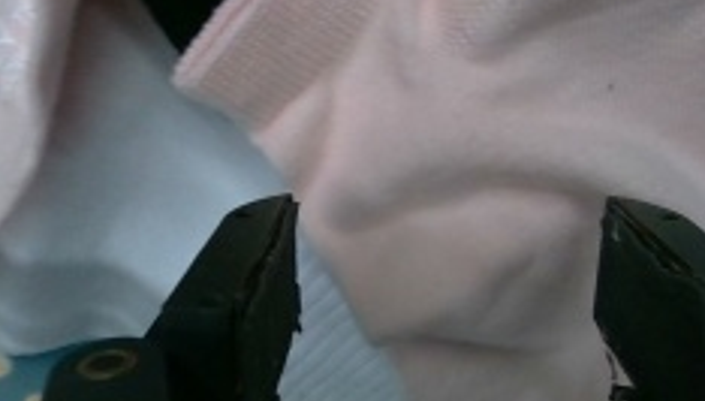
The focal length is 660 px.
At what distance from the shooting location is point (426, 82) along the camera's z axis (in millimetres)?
93

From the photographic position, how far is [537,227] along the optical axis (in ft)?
0.317

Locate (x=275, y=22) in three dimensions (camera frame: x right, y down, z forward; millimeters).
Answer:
(-11, -25, 93)

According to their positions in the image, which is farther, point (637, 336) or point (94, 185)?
point (94, 185)

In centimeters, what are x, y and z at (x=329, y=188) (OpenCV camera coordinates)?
(-0.3, -0.2, 10.0)

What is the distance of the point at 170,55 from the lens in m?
0.132

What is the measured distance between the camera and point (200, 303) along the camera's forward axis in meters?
0.072

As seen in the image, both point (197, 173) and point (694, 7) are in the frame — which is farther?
point (197, 173)

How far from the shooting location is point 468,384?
0.130m

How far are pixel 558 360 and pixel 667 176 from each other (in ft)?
0.141

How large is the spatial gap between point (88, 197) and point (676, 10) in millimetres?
113

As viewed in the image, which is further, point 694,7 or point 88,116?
point 88,116

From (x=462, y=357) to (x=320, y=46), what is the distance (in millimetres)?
68

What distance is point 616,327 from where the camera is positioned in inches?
3.46

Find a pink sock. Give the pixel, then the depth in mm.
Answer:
(507, 97), 91 mm

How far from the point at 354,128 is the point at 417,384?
6.0 centimetres

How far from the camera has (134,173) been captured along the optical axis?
139mm

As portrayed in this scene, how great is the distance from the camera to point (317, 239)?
10.5cm
